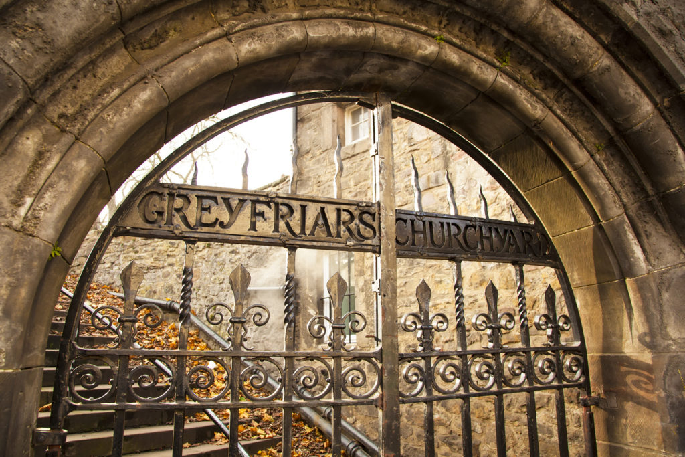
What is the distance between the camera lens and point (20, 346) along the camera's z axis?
1.51 m

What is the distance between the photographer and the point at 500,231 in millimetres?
2838

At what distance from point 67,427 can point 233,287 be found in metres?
2.99

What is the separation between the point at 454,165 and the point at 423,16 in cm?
351

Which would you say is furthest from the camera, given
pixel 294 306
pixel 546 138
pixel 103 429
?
pixel 103 429

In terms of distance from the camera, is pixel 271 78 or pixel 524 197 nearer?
pixel 271 78

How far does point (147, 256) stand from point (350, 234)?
25.0 feet

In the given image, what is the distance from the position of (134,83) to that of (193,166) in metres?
0.64

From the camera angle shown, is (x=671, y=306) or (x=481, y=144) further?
(x=481, y=144)

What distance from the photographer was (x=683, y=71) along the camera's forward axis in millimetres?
2295

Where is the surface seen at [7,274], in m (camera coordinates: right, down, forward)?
(-1.04, 0.14, 1.45)

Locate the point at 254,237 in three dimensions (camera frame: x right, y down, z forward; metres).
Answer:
(-0.41, 0.04, 2.18)

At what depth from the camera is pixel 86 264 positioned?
1935 millimetres

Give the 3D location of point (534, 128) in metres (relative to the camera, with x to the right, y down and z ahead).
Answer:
(1.05, -0.55, 2.58)

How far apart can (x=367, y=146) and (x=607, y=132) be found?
4.45 m

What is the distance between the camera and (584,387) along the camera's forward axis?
8.91 ft

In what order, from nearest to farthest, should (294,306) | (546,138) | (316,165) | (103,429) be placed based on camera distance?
(294,306), (546,138), (103,429), (316,165)

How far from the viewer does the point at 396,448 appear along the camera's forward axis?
2.13 metres

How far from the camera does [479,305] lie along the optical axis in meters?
5.09

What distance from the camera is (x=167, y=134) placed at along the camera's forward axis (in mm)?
2111

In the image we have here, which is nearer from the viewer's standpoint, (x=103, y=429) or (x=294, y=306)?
(x=294, y=306)

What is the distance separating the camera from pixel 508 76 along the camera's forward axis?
2.48 metres

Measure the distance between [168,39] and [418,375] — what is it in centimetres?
188
